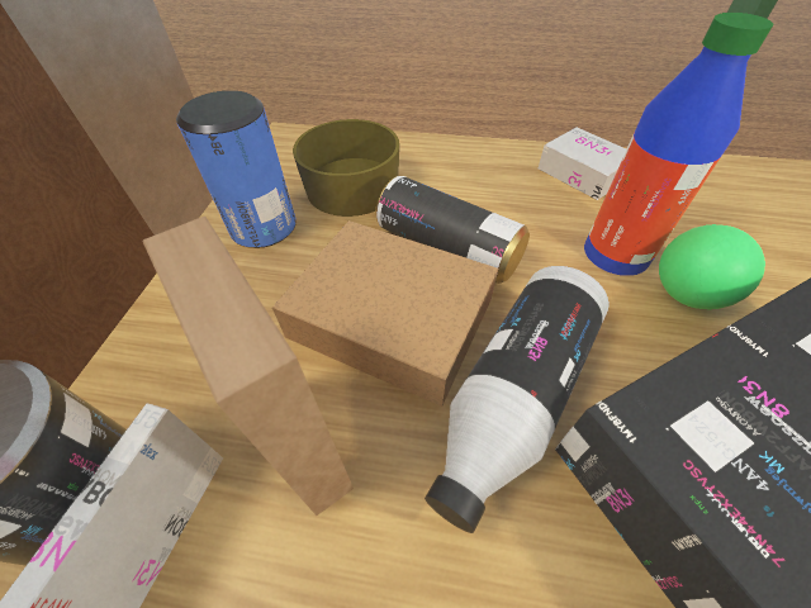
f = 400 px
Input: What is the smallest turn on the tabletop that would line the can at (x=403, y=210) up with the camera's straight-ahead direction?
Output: approx. 53 degrees
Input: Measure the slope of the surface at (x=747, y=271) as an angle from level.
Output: approx. 50 degrees
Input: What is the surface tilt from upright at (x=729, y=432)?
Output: approx. 90 degrees
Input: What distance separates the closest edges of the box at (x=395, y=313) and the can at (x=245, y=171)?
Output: approx. 6.8 centimeters
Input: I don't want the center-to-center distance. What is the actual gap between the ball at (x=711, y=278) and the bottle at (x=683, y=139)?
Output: approx. 0.4 centimeters
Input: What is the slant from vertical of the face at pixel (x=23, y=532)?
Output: approx. 0 degrees
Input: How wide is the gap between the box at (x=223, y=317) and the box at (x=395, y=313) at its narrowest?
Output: approx. 3.3 centimeters
